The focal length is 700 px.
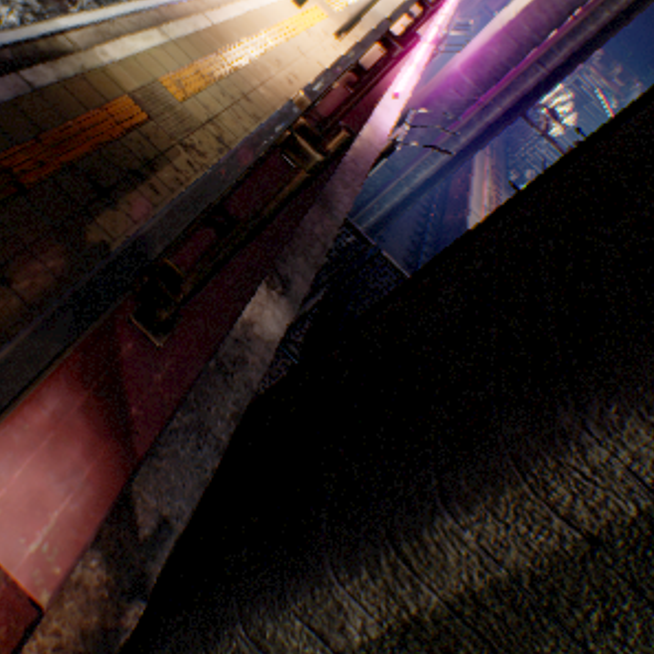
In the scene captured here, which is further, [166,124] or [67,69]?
[166,124]

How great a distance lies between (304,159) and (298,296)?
10.6 ft

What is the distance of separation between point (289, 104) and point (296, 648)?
3251mm

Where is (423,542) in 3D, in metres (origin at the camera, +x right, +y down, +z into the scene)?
(0.42, 0.99, 3.87)

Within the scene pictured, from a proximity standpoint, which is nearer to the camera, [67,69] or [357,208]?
[67,69]

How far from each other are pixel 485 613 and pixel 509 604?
14 cm

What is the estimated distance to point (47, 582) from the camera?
2.28 metres

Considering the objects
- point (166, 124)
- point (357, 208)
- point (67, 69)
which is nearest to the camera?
point (67, 69)

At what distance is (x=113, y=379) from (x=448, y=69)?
15849 mm

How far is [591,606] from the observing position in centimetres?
380

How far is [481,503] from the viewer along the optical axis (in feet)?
12.1

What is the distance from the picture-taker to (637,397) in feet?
10.7

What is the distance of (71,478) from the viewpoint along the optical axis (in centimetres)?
252

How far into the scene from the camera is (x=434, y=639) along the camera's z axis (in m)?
4.16

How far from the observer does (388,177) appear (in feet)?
57.0

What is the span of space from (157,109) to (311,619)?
175 inches

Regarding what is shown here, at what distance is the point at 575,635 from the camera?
391 centimetres

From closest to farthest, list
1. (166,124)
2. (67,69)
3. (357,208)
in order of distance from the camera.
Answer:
(67,69) < (166,124) < (357,208)

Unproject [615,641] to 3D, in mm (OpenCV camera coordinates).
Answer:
(1244, 1351, 3867)

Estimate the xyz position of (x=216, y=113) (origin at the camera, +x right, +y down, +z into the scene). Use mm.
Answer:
(-1178, -2299, 7219)

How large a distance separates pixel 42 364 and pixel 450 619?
3.40 m

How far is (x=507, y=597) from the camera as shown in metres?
3.90
